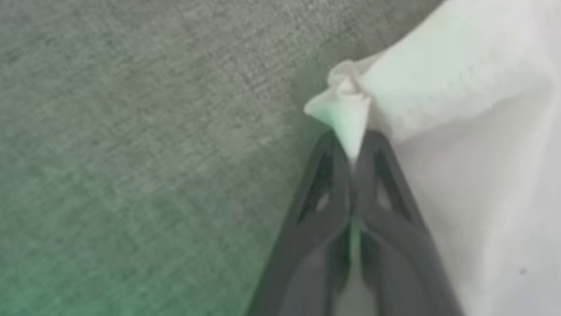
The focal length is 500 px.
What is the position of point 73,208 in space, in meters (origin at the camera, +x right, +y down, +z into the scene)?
(-0.033, 0.008, 0.089)

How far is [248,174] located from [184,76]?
2.1 cm

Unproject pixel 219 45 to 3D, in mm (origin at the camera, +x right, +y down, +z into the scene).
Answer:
(-11, -20, 90)

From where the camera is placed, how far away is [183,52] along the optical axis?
8.9 cm

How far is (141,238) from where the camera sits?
0.09 metres

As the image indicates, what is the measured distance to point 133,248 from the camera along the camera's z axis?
0.09 meters

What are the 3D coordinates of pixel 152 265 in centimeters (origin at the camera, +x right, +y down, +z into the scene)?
(-2.1, 1.8, 9.3)

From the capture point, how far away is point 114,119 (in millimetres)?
89

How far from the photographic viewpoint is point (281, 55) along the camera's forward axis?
0.305ft

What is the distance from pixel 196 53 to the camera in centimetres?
9.0

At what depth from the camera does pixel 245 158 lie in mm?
94

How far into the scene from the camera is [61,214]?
8.9 centimetres

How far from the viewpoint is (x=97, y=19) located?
85 mm
